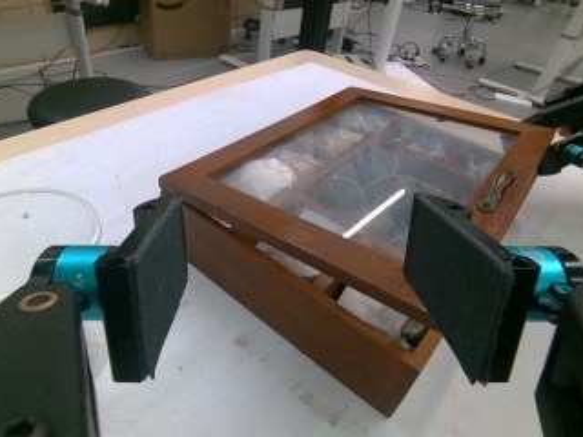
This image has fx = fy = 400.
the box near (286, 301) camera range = 230 millimetres
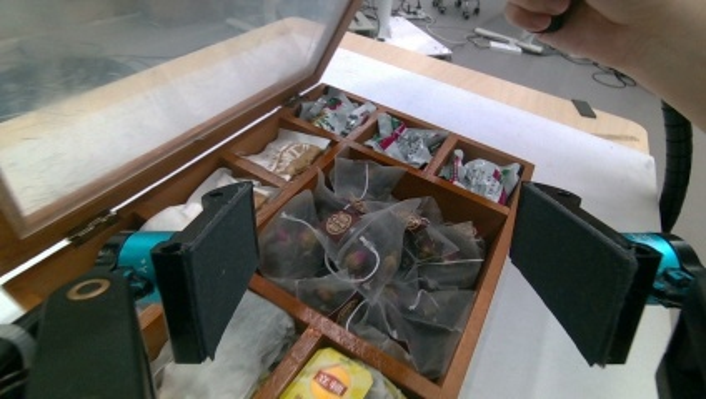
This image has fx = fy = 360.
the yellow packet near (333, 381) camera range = 145 millimetres
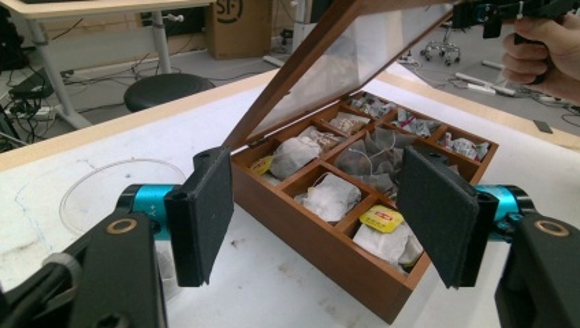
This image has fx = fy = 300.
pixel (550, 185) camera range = 389 millimetres
